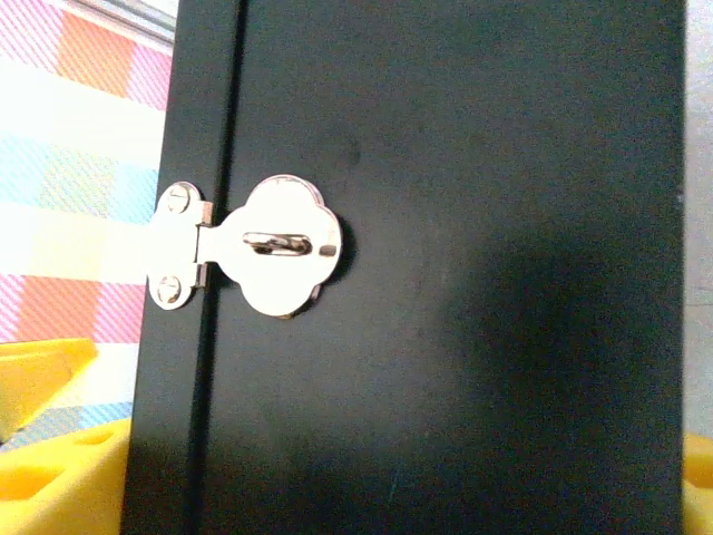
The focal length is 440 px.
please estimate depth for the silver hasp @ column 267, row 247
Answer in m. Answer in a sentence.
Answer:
The silver hasp @ column 267, row 247 appears at a camera distance of 0.076 metres.
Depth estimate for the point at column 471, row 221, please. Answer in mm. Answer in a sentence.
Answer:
Seen from the camera, the point at column 471, row 221 lies at a depth of 65 millimetres.
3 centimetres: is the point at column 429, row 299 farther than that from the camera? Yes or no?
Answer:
yes
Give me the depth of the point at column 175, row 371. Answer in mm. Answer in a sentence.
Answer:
From where the picture was taken, the point at column 175, row 371 is about 84 millimetres away.
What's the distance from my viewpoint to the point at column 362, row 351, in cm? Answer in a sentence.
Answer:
Looking through the camera, the point at column 362, row 351 is about 7.1 centimetres away.
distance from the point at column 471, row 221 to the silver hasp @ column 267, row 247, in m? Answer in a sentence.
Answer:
The actual distance between the point at column 471, row 221 and the silver hasp @ column 267, row 247 is close to 0.034 metres.
